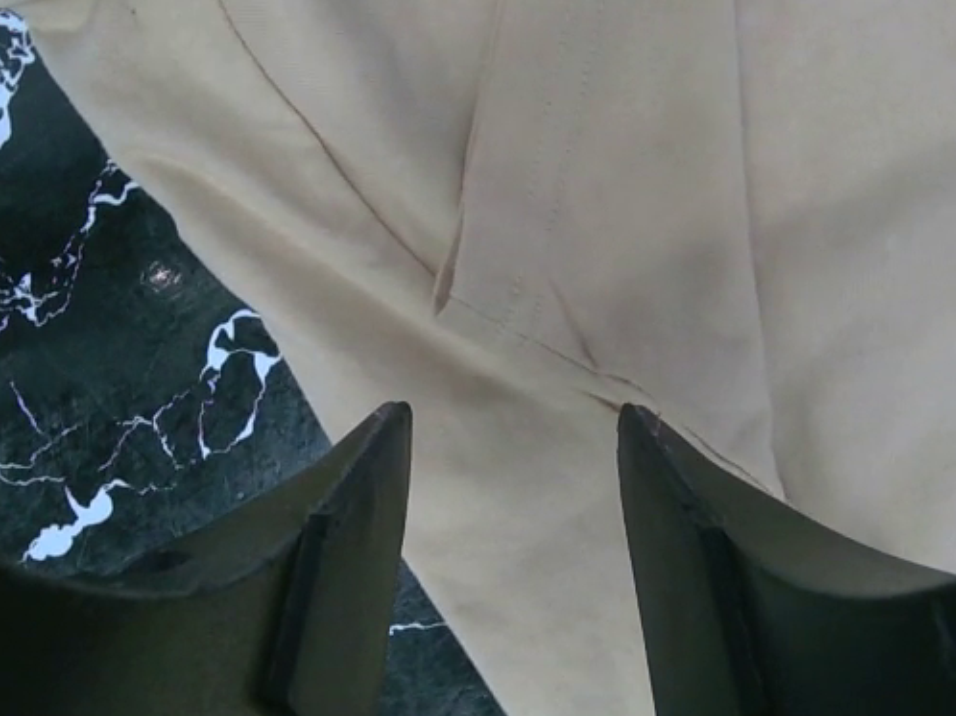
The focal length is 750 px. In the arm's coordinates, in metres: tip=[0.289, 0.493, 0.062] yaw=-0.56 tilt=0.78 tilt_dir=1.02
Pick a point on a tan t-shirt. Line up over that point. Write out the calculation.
Tan t-shirt: at (544, 141)
Where the gripper would land: (515, 384)
Gap right in the picture ≈ 0.007 m
Gap up in the picture ≈ 0.060 m
Picture right, in the arm's axes = (cos(yaw), sin(yaw)) = (cos(-0.56), sin(-0.56)) = (0.847, -0.531)
Picture up, in the arm's axes = (-sin(yaw), cos(yaw)) = (0.531, 0.847)
Move = gap right * picture right + gap up * picture up = 0.007 * (0.847, -0.531) + 0.060 * (0.531, 0.847) = (0.038, 0.047) m
Goal = tip + move = (0.289, 0.493) + (0.038, 0.047) = (0.327, 0.540) m
Length of the move = sqrt(0.038^2 + 0.047^2) = 0.060 m
Lined up before moving (within 0.02 m)? 0.060 >= 0.02, so no
